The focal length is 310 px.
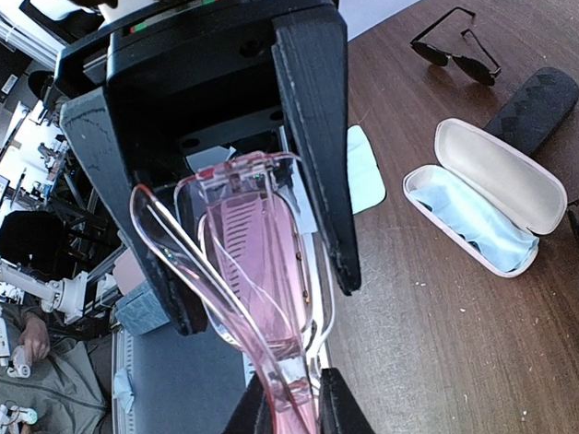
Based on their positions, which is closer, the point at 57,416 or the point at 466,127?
the point at 466,127

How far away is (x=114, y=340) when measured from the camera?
0.64 m

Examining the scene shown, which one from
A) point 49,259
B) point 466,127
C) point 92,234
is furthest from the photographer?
point 92,234

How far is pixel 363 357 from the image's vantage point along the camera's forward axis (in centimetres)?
30.5

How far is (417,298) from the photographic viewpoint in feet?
0.97

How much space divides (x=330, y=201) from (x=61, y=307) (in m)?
1.01

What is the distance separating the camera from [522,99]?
0.26 metres

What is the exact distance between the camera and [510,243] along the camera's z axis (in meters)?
0.24

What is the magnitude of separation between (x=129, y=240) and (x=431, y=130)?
1.231 feet

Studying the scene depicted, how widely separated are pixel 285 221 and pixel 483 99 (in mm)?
371

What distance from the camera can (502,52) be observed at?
12.64 inches

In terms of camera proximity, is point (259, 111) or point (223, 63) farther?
point (259, 111)

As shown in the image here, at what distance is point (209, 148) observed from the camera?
127 millimetres

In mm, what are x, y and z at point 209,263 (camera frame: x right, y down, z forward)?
(-22, 13, 85)

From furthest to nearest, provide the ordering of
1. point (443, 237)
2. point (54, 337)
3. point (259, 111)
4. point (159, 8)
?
point (54, 337)
point (443, 237)
point (259, 111)
point (159, 8)

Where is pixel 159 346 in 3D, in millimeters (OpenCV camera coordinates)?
(-239, 240, 511)

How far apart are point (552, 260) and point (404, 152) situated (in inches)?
8.67

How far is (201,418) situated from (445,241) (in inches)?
16.37

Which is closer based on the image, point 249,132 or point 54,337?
point 249,132

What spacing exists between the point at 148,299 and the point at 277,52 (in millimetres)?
520

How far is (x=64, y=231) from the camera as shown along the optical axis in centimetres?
220.7

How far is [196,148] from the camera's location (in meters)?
0.12

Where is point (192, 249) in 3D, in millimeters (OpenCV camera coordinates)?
(-25, 8, 79)
